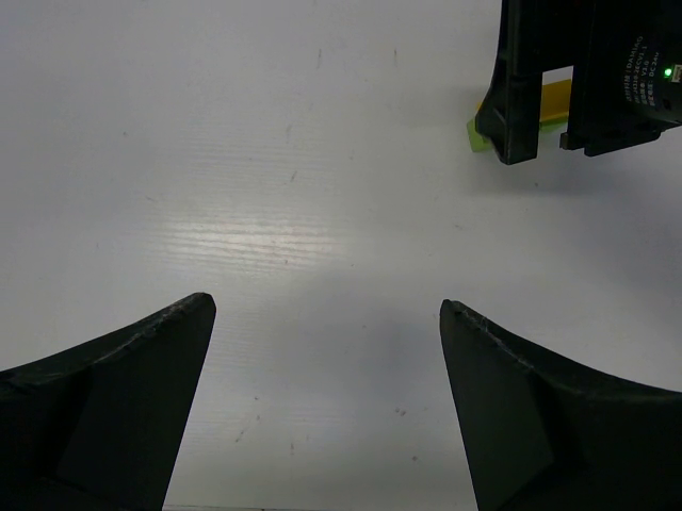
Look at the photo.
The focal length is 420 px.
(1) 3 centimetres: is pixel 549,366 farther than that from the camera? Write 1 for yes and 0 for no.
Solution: 1
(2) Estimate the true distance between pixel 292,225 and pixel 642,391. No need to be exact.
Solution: 29 centimetres
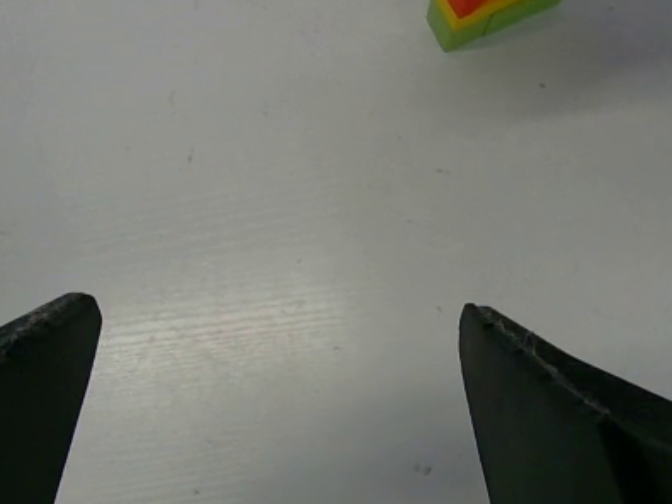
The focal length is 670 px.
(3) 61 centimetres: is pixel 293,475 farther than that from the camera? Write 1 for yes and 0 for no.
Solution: 0
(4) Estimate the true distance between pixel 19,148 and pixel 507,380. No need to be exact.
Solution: 35 centimetres
